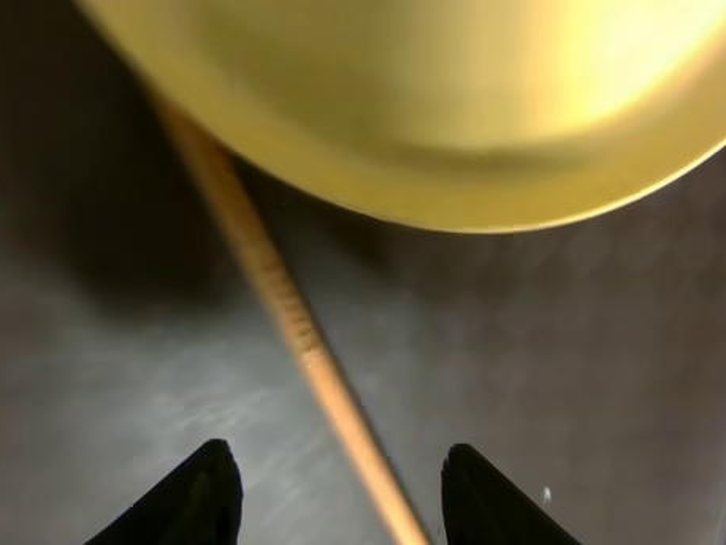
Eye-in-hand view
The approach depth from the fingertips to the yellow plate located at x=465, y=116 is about 53mm.
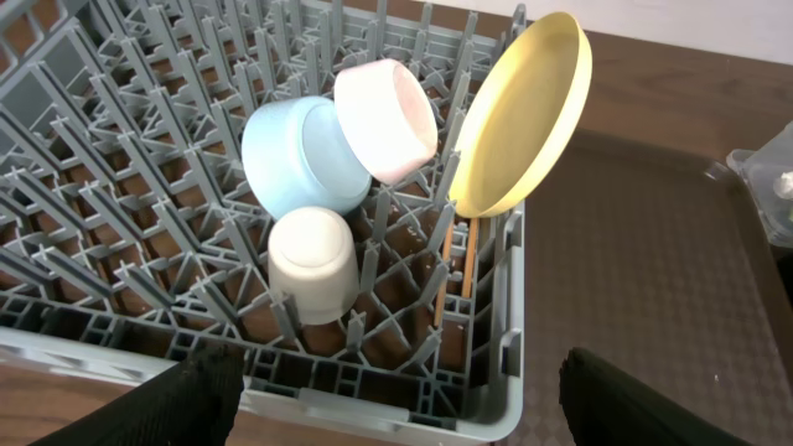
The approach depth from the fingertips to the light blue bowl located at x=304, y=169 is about 218mm.
